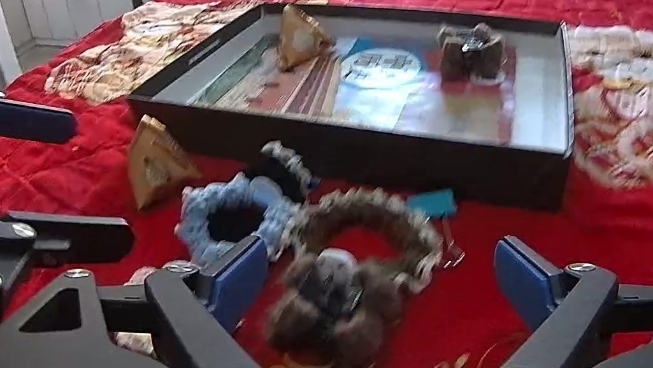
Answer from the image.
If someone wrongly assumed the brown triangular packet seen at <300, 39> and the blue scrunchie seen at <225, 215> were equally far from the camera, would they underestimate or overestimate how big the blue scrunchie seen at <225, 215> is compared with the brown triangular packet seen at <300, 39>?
overestimate
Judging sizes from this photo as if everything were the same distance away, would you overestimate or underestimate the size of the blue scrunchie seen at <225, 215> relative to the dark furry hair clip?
overestimate
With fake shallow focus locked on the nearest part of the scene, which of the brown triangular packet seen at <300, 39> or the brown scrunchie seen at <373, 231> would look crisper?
the brown scrunchie
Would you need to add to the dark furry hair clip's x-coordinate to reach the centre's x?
no
